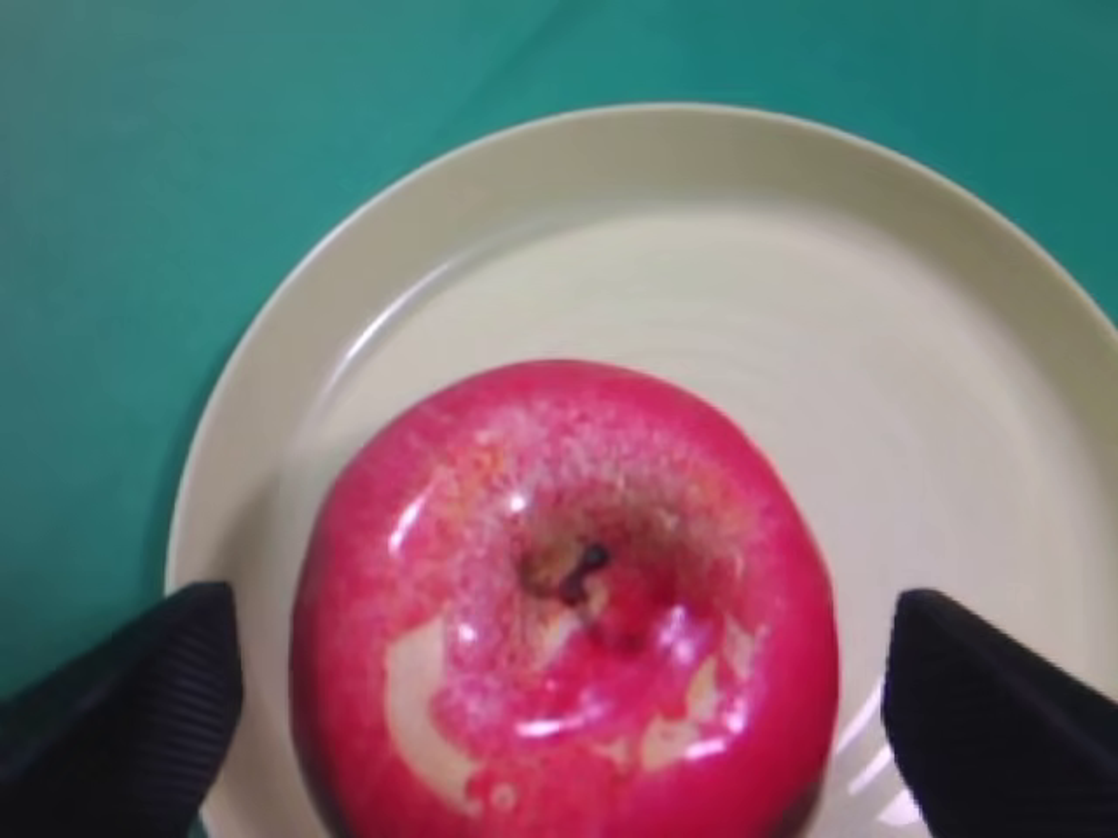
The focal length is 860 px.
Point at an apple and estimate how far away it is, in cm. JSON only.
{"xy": [565, 615], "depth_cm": 10.0}
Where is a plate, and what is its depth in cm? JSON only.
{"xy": [917, 367], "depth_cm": 18.5}
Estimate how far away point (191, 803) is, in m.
0.106
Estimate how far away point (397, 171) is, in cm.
20.4
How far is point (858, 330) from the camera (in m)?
0.188
